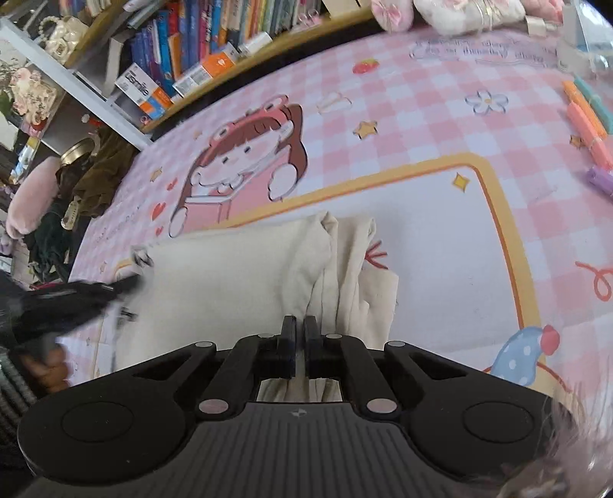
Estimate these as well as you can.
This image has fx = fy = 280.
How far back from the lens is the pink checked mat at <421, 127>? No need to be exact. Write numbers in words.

twenty-two centimetres

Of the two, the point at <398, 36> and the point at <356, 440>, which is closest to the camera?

the point at <356, 440>

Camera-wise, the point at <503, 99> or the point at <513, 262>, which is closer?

the point at <513, 262>

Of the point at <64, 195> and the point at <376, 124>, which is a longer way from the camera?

the point at <64, 195>

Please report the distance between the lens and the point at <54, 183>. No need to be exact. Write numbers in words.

sixty-five centimetres

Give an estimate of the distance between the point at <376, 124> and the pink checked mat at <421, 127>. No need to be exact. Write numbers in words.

five centimetres

